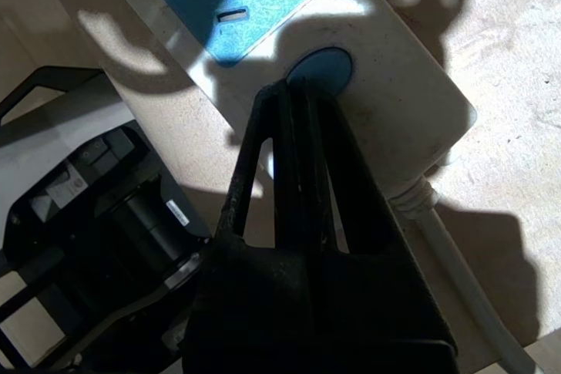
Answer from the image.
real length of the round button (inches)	0.6
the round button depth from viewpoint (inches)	5.2
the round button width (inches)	0.4
